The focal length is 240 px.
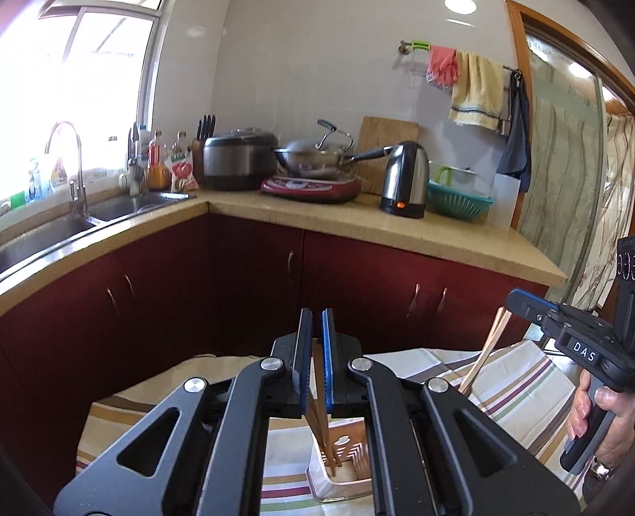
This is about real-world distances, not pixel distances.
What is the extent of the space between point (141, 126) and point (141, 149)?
21.5 cm

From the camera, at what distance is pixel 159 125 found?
0.956 m

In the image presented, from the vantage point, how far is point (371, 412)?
2.08 inches

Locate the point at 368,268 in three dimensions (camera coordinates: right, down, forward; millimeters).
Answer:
(133, 30, 629)

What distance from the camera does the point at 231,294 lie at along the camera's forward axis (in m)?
0.878

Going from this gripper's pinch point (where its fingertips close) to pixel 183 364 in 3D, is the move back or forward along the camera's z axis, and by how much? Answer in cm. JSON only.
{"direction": "forward", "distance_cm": 26.6}

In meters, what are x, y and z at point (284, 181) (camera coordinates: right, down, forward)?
(-0.112, -0.254, 0.800)

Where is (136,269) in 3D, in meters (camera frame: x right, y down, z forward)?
(-0.484, 0.034, 0.523)

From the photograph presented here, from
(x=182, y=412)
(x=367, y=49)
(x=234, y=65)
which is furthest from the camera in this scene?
(x=234, y=65)

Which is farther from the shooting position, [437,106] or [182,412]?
[437,106]

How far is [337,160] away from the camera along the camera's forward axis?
2.553 ft

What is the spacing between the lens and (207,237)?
0.790 metres

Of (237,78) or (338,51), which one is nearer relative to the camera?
(338,51)

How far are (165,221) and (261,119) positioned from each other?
891mm

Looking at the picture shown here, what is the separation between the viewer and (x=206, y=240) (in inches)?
30.90

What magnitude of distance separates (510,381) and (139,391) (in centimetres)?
74.2

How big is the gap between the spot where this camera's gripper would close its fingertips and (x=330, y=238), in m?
0.520

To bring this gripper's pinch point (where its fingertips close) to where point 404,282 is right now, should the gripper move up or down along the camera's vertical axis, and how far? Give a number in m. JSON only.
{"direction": "down", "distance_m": 0.032}

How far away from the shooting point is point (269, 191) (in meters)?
0.803

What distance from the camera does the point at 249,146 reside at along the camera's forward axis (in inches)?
32.27

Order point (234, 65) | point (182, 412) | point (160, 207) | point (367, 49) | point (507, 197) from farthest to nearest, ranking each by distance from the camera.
point (234, 65) > point (367, 49) > point (507, 197) > point (160, 207) > point (182, 412)

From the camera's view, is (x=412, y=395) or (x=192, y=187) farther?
(x=192, y=187)

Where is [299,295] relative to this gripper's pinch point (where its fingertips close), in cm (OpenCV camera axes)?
(-5.7, 8.6, 62.2)

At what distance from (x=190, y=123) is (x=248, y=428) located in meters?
1.559

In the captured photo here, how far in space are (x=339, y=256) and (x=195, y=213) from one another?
0.472 meters

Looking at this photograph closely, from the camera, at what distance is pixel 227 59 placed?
42.96 inches

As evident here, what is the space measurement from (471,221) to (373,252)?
504mm
